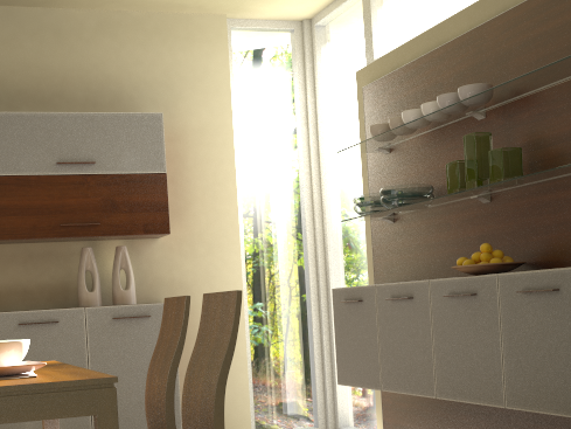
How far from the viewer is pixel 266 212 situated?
7.42 metres

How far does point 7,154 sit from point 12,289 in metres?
0.88

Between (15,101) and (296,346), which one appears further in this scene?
(296,346)

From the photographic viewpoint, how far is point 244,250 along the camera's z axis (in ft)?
24.1

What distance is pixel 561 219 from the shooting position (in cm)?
451

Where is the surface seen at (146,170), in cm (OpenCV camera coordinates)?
(-89, -28, 669)

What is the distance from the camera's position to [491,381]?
4.41 meters

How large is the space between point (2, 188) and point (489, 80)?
3.06 m

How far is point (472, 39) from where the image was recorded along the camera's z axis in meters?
5.20

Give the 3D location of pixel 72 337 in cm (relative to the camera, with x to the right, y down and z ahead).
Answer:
(-133, 77, 642)

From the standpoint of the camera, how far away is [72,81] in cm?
693

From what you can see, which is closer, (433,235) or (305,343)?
(433,235)

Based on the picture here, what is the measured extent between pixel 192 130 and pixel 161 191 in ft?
2.13

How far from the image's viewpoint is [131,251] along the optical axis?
695 centimetres

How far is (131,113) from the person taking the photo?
6.69m

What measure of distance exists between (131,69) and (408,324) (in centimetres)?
295

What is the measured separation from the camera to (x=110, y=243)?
6903 millimetres

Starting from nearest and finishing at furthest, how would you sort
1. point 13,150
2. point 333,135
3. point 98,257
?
point 13,150, point 98,257, point 333,135

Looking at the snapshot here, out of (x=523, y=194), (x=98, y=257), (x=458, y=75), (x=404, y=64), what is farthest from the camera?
(x=98, y=257)

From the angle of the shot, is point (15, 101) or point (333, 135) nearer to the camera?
point (15, 101)

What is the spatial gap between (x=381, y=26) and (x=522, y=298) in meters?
2.83

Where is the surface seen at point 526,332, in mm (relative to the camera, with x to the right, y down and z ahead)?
(971, 476, 4159)

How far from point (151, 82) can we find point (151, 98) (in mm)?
112
